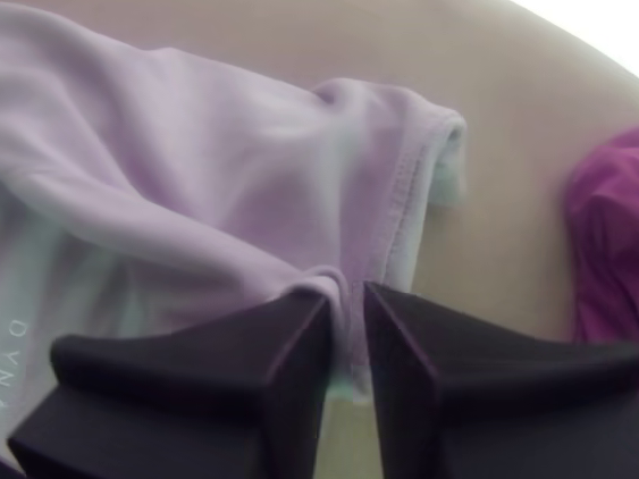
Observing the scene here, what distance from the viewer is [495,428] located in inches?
1.47

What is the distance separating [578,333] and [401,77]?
165mm

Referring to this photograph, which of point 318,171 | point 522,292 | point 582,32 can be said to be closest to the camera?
point 318,171

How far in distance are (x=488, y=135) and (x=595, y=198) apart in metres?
0.07

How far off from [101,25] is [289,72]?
127 mm

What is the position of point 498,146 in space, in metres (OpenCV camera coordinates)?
(0.094, -0.047, 0.185)

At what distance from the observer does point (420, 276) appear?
0.559ft

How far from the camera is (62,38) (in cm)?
15.7

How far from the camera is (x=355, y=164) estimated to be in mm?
145

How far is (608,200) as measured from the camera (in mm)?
138

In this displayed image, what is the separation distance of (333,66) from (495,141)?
0.09 metres

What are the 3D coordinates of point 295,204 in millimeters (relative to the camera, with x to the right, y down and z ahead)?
(-9, -13, 144)

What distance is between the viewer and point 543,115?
0.19 m

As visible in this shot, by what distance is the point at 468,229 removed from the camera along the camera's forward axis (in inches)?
6.93

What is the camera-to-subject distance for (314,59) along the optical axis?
0.19 m

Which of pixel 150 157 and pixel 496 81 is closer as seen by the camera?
pixel 150 157

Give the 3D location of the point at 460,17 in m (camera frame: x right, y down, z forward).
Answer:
(0.085, -0.135, 0.200)

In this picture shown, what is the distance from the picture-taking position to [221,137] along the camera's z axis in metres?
0.16

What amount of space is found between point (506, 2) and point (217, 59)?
19.5 cm

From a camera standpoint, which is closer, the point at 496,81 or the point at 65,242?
the point at 65,242

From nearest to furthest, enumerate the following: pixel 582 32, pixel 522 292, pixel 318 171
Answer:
pixel 318 171 < pixel 522 292 < pixel 582 32

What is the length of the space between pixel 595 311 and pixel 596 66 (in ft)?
0.57
